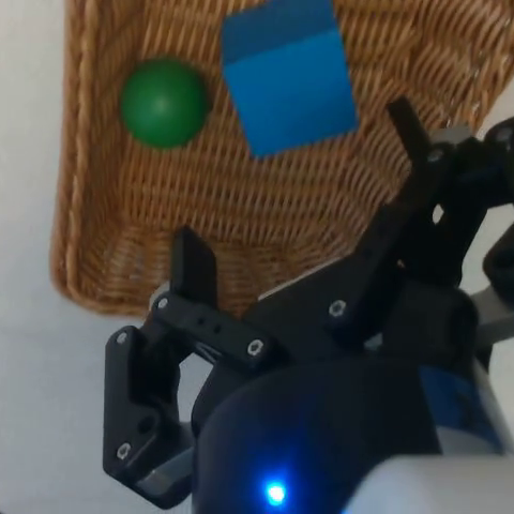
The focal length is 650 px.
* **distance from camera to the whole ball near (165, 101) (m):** 0.304
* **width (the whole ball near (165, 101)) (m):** 0.042
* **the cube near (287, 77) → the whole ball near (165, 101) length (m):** 0.061
